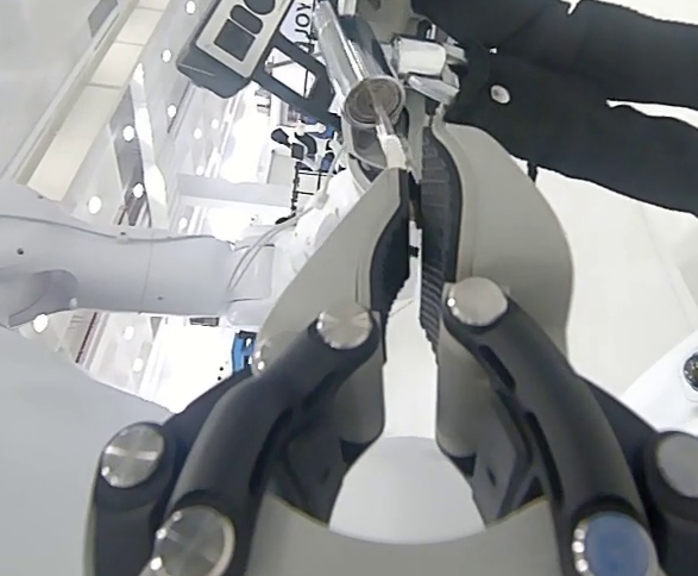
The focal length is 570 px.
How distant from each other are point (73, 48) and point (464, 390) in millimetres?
5635

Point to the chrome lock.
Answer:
(366, 101)

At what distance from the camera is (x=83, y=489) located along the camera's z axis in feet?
1.437

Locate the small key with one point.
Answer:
[391, 150]

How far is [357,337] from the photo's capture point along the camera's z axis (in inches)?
3.39

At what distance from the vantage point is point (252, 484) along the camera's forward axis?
0.075 m

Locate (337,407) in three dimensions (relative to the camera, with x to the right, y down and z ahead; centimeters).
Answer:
(-0.1, 1.7, 8.8)

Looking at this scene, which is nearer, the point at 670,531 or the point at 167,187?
the point at 670,531

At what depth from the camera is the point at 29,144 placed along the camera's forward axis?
452.8 centimetres

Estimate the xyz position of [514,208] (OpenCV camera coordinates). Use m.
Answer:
(0.031, -0.014, 0.100)

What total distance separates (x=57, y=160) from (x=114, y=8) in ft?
5.325

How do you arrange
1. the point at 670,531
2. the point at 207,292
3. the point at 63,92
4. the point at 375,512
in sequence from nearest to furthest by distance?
the point at 670,531
the point at 375,512
the point at 207,292
the point at 63,92

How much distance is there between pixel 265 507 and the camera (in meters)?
0.073

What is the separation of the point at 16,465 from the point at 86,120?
492.6 centimetres

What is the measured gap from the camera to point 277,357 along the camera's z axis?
9.0 centimetres

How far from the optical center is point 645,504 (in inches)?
2.72

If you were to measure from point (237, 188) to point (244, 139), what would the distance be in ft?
1.568

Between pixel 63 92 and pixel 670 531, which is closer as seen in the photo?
pixel 670 531

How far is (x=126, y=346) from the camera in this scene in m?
5.107
